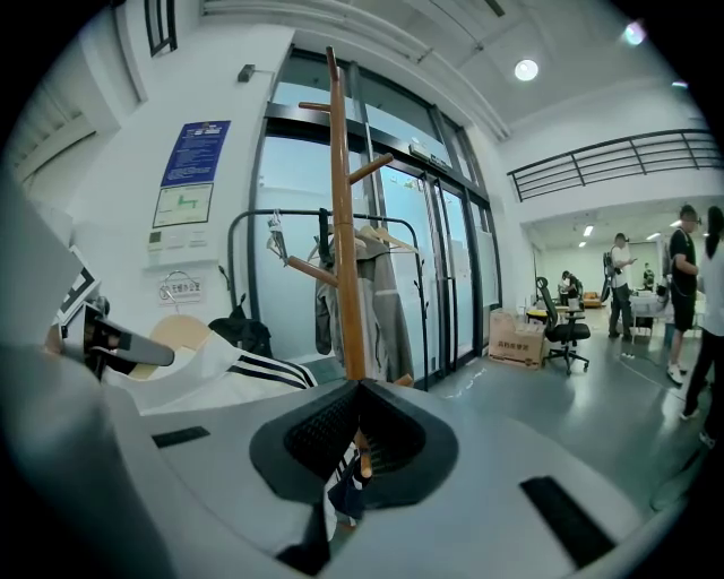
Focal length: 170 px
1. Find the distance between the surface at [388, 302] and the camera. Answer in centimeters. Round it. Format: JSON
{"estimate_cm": 71}
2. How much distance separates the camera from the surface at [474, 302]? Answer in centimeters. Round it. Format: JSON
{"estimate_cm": 218}
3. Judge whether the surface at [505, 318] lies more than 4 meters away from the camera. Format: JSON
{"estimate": false}
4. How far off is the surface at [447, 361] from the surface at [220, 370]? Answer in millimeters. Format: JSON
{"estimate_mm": 2105}
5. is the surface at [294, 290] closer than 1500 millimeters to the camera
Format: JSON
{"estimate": true}
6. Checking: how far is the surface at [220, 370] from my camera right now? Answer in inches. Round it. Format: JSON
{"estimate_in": 8}
